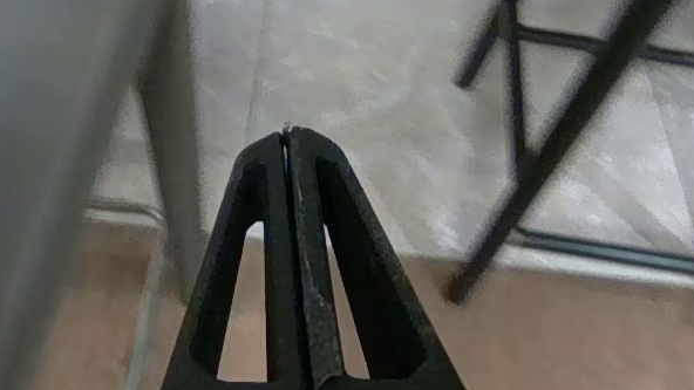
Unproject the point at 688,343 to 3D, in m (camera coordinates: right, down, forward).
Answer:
(0.401, 0.177, 0.977)

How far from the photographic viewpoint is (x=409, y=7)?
1.296m

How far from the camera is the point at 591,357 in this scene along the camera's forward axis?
0.948 m

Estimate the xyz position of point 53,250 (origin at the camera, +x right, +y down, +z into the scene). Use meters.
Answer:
(-0.118, 0.022, 0.291)

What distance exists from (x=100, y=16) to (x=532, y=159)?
0.538 metres

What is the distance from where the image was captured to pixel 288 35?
121.6 centimetres

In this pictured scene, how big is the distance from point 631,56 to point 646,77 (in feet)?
2.012

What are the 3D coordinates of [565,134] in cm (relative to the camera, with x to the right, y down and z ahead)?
(20.4, -5.9, 76.2)

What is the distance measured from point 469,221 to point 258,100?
1.155ft

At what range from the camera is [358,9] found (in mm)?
1276

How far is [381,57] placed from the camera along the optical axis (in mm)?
1211

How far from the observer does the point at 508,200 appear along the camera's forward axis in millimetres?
838

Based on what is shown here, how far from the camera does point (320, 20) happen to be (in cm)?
124.9

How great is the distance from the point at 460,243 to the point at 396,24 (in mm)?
429

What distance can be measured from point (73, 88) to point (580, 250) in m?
0.682

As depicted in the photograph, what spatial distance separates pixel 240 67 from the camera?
3.811 feet

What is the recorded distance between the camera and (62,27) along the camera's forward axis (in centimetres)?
34.8

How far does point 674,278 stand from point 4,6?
915mm
